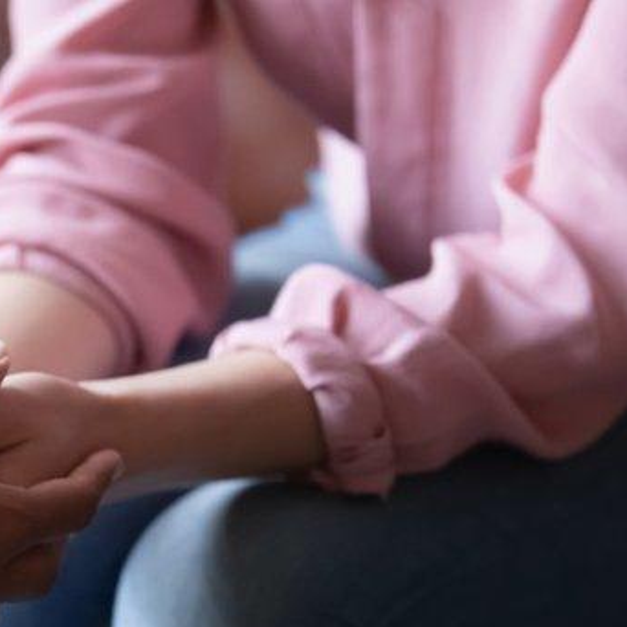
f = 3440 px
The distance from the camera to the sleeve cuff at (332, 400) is 5 feet.
